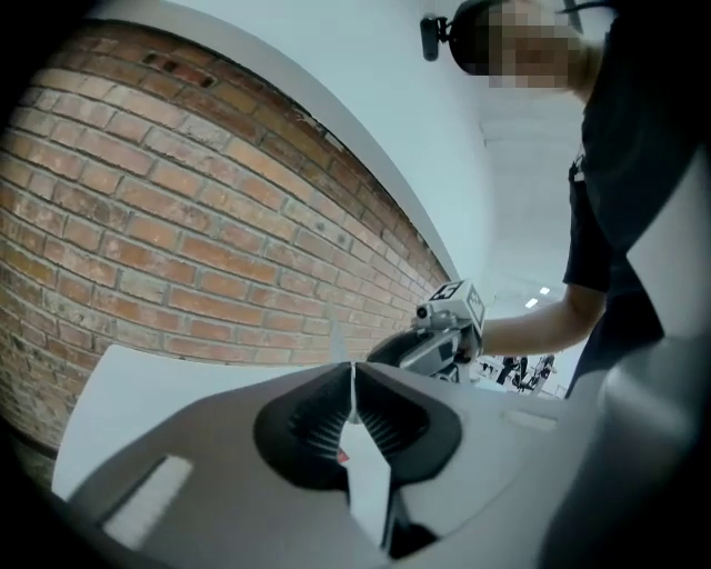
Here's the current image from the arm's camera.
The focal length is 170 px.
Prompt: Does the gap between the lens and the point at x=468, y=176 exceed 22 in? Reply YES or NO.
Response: YES

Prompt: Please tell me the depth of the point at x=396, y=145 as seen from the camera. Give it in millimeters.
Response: The depth is 373 mm.

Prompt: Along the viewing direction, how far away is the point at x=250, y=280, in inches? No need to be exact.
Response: The camera is 14 in from the point at x=250, y=280.

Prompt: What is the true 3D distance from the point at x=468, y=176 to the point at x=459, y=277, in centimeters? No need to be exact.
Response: 69 cm

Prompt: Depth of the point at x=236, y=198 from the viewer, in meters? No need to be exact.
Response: 0.30 m.

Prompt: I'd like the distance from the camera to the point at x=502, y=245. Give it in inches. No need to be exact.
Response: The depth is 85 in.

